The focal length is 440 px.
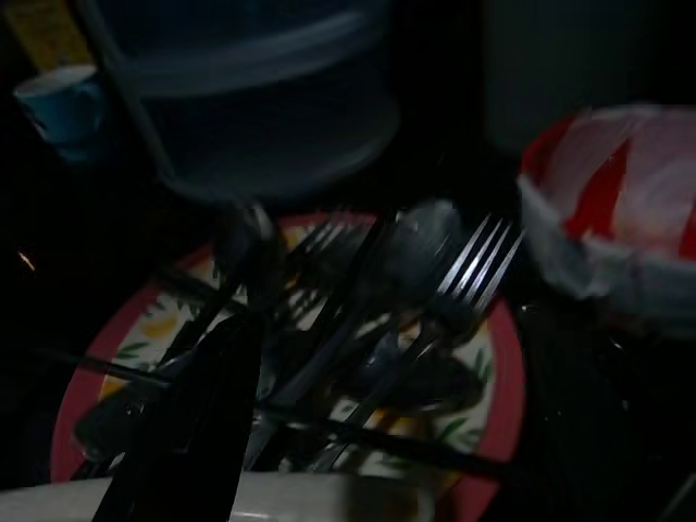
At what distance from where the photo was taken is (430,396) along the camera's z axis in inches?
7.44

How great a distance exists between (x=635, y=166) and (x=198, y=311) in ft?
0.869

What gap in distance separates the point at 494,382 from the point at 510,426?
2.2cm

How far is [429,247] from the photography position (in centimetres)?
24.8

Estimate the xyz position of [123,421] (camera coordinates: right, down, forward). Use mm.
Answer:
(-96, 68, 185)

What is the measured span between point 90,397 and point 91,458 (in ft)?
0.144

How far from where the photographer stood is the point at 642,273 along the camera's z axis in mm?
168

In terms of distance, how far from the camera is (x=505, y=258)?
0.232m

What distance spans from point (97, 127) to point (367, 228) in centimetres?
35.7

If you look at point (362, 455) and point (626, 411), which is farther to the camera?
point (362, 455)

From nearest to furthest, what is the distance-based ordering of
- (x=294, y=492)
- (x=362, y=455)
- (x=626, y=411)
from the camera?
(x=626, y=411) < (x=294, y=492) < (x=362, y=455)

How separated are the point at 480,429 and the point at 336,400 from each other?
6.0 centimetres

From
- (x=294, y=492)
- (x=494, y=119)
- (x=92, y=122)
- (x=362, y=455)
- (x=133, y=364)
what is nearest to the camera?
(x=294, y=492)

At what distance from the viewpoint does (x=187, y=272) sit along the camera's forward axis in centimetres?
29.4

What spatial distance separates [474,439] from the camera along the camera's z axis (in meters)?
0.173

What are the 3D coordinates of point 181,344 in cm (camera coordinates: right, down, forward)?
(-8.5, 4.2, 22.0)

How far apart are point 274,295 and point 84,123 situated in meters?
0.360

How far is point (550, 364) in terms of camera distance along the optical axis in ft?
0.272

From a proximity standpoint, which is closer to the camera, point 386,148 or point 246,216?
point 246,216

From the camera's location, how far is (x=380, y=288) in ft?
0.780

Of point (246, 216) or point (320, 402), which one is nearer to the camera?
point (320, 402)

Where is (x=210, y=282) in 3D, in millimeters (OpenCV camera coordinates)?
(-89, 14, 278)

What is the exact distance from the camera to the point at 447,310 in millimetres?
221
